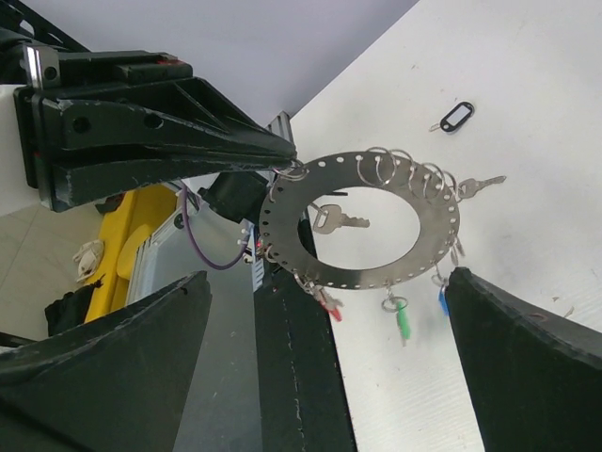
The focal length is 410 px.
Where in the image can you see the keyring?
[282, 235]

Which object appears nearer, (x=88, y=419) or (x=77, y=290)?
(x=88, y=419)

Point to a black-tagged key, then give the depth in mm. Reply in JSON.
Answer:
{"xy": [456, 117], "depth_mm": 498}

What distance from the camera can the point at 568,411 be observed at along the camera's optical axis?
7.0cm

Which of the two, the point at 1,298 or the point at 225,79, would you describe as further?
the point at 1,298

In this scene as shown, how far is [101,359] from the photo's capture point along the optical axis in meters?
0.08

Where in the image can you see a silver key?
(339,220)

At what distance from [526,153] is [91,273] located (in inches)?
112.60

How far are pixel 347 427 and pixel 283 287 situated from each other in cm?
23.1

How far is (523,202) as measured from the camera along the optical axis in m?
0.39

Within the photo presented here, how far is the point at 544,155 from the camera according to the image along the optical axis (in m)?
0.40

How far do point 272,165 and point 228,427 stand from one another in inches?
17.21

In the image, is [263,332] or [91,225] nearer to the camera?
[263,332]

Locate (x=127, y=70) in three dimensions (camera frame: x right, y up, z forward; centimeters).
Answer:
(-9.3, 8.4, 22.5)

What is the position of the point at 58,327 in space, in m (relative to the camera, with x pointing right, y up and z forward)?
(-1.421, -0.597, 2.481)

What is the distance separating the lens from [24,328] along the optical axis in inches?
95.97

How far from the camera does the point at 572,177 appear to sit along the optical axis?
364 millimetres

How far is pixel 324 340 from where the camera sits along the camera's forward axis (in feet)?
1.62

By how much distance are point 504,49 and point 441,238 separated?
37.8cm

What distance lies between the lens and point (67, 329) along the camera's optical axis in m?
2.43
